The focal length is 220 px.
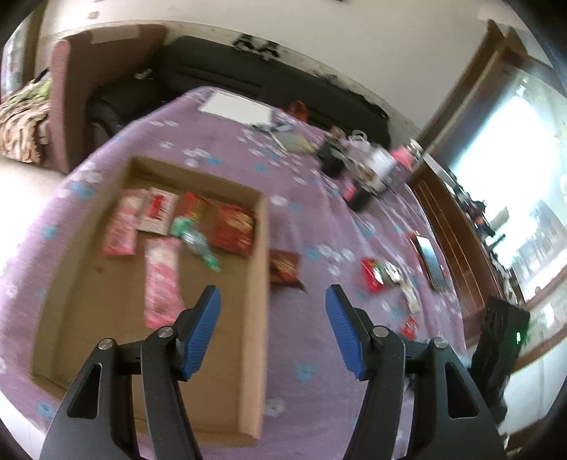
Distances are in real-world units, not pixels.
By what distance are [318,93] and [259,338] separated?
1.566 m

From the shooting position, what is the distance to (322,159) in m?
0.523

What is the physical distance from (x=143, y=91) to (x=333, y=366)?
1.554m

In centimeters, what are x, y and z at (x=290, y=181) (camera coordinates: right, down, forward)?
(3.3, -9.7, 41.3)

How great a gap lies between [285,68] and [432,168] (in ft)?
3.993

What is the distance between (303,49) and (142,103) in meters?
1.183

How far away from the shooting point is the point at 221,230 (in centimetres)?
26.1

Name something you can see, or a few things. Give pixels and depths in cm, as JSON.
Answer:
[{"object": "dark red packet", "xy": [284, 269], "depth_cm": 25.6}, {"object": "phone", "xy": [431, 260], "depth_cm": 47.1}, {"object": "sofa", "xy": [269, 81], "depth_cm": 121.9}, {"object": "shallow cardboard box", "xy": [257, 283], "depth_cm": 23.0}, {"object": "dark bottle", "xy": [358, 191], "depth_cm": 42.4}]

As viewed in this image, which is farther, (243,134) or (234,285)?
(243,134)

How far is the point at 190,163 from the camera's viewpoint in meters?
0.330

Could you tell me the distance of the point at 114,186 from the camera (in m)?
0.220

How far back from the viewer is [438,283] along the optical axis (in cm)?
42.7

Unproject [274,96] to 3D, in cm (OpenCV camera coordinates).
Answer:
(0.9, -91.4, 126.8)

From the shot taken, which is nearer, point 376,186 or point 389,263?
point 389,263

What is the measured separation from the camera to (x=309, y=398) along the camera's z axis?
18.6 centimetres

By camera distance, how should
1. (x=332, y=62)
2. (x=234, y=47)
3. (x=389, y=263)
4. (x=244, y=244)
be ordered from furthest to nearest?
(x=332, y=62)
(x=234, y=47)
(x=389, y=263)
(x=244, y=244)

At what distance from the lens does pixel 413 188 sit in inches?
53.02

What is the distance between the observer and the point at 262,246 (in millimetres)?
253
